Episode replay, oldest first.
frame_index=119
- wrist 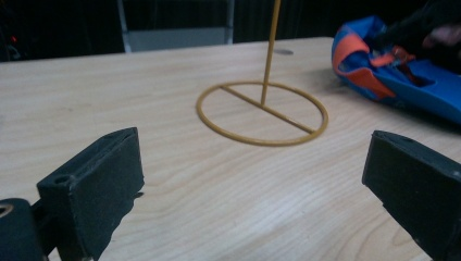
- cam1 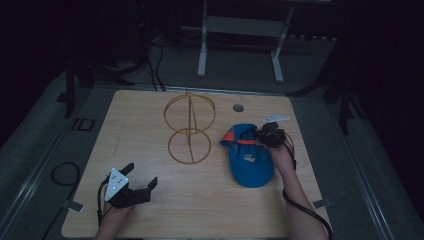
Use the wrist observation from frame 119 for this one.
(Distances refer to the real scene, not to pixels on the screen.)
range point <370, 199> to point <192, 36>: 178.2cm
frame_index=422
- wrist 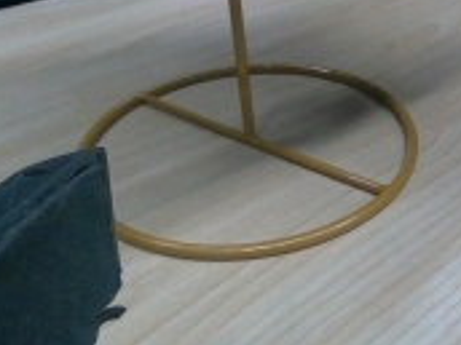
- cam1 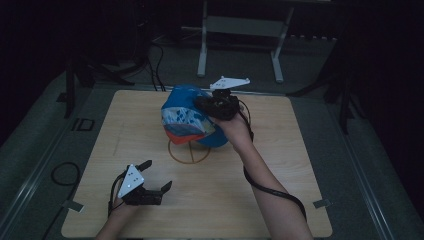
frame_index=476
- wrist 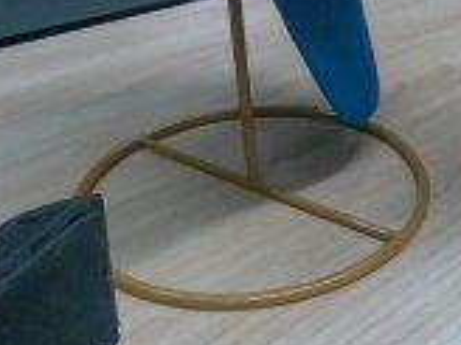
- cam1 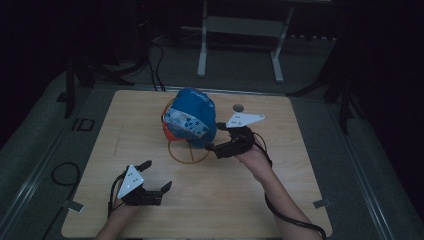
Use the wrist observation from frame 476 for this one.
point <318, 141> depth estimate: 31.8cm
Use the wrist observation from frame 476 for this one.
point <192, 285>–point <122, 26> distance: 32.9cm
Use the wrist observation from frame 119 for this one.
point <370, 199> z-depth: 18.2cm
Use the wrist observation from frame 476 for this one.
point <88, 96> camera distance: 39.9cm
